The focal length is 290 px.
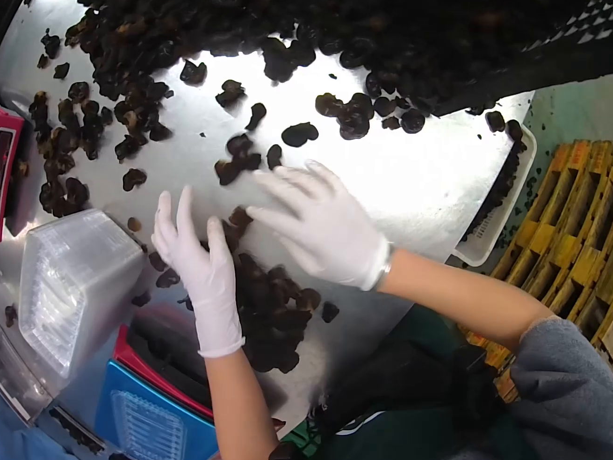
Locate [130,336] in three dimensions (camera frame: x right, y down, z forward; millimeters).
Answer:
(-301, 182, 402)

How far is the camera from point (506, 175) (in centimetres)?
87.8

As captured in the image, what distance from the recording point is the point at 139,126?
0.329m

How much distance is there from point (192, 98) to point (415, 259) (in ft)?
1.122

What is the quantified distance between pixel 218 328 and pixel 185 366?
180mm

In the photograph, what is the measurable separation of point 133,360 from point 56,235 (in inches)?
8.74

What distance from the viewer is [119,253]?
329 mm

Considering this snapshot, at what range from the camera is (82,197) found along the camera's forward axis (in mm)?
363

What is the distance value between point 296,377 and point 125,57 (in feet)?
1.847

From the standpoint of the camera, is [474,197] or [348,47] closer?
[348,47]

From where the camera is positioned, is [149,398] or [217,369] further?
[149,398]

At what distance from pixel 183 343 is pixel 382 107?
0.463 meters

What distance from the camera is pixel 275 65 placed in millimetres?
311

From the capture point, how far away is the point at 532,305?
0.247 metres

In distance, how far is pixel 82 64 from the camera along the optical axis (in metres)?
0.316

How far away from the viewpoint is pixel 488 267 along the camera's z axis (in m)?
1.287

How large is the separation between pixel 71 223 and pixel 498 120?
610 mm

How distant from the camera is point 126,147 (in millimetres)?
337

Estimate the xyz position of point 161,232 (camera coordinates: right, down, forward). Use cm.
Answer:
(-17.1, 0.3, 30.9)

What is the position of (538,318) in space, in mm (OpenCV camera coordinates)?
(261, 96, 231)
